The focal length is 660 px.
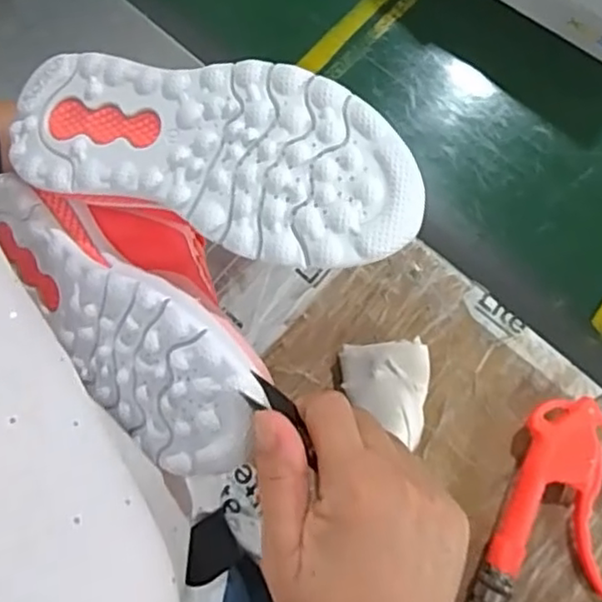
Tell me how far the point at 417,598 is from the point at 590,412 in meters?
0.300

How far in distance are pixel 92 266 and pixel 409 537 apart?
0.604 ft

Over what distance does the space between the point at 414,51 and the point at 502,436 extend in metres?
0.358

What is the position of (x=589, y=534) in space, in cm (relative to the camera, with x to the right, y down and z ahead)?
(20.4, 15.8, 52.9)

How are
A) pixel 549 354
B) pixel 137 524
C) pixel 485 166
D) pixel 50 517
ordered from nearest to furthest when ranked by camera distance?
pixel 50 517 → pixel 137 524 → pixel 549 354 → pixel 485 166

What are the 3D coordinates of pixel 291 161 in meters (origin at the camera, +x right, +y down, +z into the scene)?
(-0.005, -0.064, 0.290)

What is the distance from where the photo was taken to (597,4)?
0.570m

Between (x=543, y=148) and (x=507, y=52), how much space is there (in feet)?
0.386

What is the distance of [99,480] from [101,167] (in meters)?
0.145

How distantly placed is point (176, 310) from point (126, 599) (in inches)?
4.32

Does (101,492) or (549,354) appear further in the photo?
(549,354)

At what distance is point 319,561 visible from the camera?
275mm

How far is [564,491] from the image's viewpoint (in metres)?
0.539

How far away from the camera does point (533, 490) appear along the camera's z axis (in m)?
0.514

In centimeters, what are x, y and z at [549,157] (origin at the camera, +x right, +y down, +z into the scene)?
(23.1, -13.7, 61.1)

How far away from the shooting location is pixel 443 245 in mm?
601

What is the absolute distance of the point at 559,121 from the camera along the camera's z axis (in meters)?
0.636

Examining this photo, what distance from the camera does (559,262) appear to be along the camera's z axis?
597 mm

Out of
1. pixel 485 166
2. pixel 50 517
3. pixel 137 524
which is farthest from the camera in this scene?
pixel 485 166

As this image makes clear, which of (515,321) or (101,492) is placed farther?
(515,321)

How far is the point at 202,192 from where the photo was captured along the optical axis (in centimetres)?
29.8

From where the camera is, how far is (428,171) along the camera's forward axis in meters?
0.606

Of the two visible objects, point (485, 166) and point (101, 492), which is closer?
point (101, 492)
